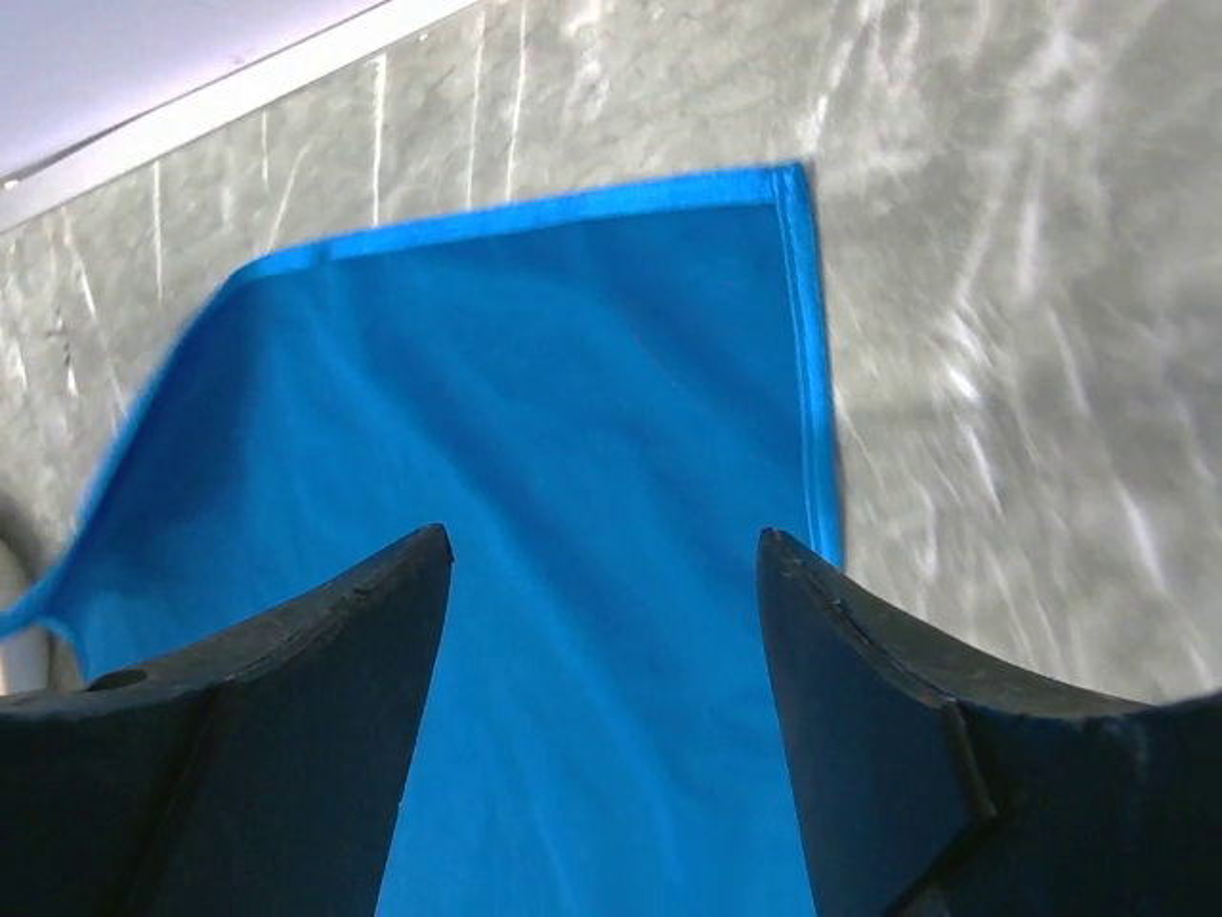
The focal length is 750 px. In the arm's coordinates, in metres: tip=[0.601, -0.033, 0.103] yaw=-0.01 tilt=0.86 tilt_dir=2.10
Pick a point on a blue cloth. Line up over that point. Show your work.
Blue cloth: pixel (579, 381)
Spot straight below the gripper: (754, 477)
Error right in the image ≈ -0.059 m
Error up in the image ≈ 0.026 m
Image right, in the arm's axes = (cos(yaw), sin(yaw)) = (cos(-0.01), sin(-0.01)) = (1.000, -0.010)
Image up, in the arm's axes = (-sin(yaw), cos(yaw)) = (0.010, 1.000)
Move = error right × image right + error up × image up = -0.059 × (1.000, -0.010) + 0.026 × (0.010, 1.000) = (-0.059, 0.027) m
Target = tip + move = (0.601, -0.033) + (-0.059, 0.027) = (0.542, -0.006) m
Distance to move = √((-0.059)² + 0.027²) = 0.065 m
Lined up already (within 0.02 m)? 0.065 ≥ 0.02, so no
